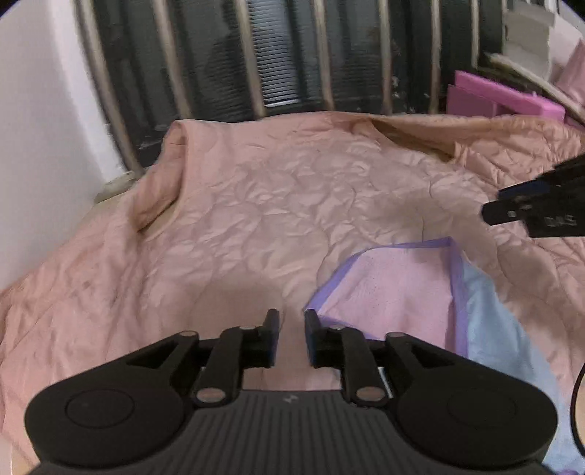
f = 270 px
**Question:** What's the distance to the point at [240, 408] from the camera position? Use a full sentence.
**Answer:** The range from the camera to the point at [240, 408] is 5.4 centimetres.

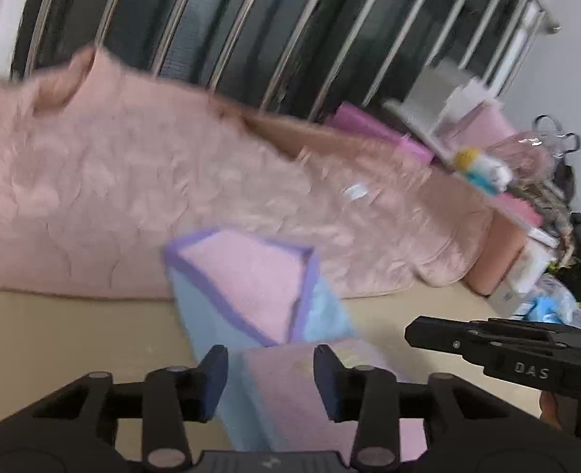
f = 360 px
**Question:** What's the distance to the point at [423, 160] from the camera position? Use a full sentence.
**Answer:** The range from the camera to the point at [423, 160] is 74.7 centimetres.

